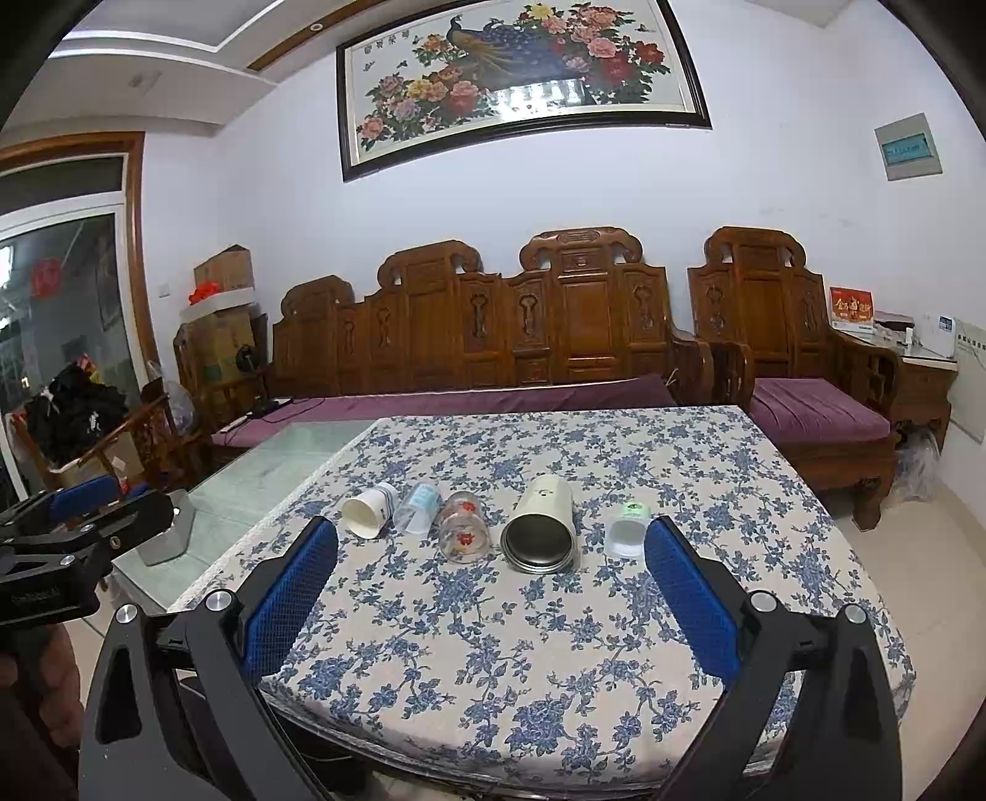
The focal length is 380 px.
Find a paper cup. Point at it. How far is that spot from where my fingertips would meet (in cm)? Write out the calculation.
Where the fingertips would meet: pixel (494, 519), depth ≈ 12.9 cm
Paper cup: pixel (368, 512), depth ≈ 54.3 cm
Ahead = object depth - fingertip depth = 54.3 - 12.9 = 41.4 cm
Right of the fingertips ≈ -18.7 cm
Down from the fingertips ≈ 11.2 cm
Total distance = √(ahead² + right² + down²) = √(41.4² + (-18.7)² + 11.2²) = 46.8 cm
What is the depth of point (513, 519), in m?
0.43
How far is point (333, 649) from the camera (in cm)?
35.0
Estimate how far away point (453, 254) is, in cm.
161.4
